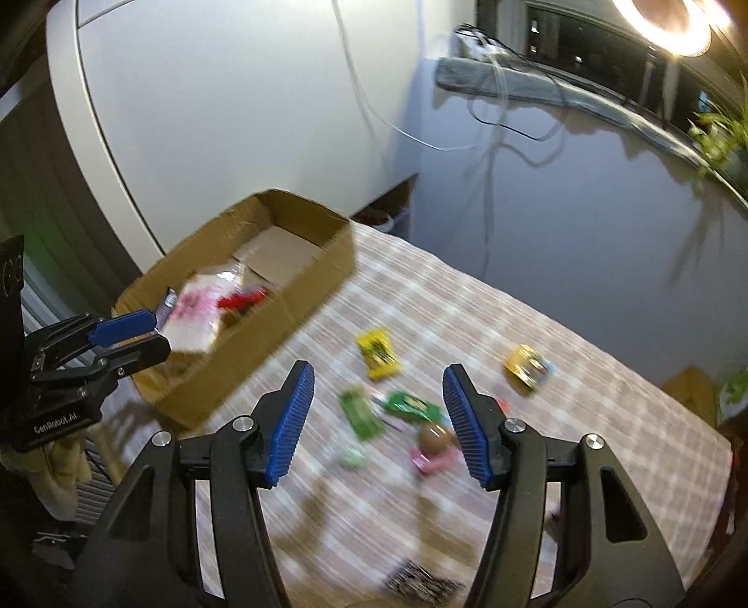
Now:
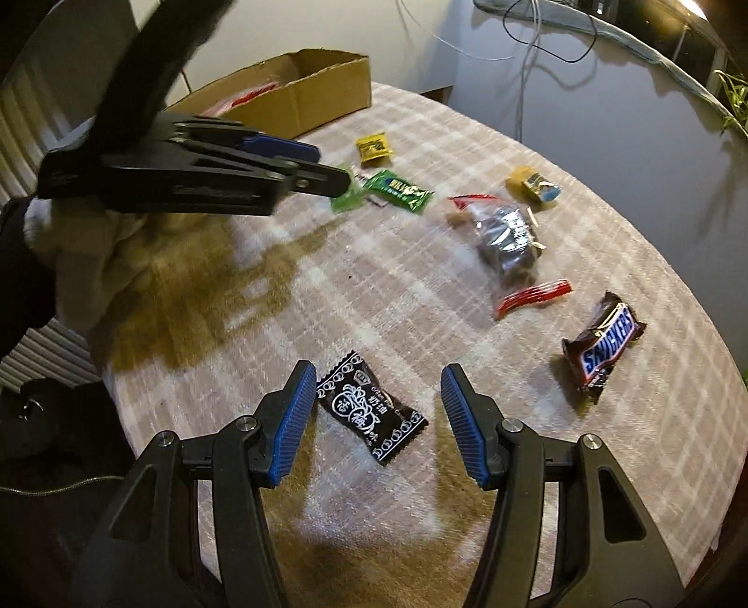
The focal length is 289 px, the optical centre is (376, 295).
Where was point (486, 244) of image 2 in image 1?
hidden
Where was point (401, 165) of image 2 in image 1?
[409, 373]
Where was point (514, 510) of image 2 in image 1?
on the gripper
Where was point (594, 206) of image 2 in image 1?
[581, 357]
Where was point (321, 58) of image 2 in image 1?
[295, 203]
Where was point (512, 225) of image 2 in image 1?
hidden
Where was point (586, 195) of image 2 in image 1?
[573, 348]
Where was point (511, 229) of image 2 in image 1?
hidden
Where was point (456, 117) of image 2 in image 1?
[447, 276]
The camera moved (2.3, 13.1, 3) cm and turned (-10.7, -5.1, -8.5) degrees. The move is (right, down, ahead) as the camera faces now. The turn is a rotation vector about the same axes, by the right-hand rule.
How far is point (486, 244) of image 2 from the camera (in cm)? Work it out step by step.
In image 1: hidden, so can't triangulate
Depth by eye ≈ 15.7 cm
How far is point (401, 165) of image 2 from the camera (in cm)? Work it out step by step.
In image 1: (409, 373)
Lens distortion: too large to triangulate
Depth by eye ≈ 21.7 cm
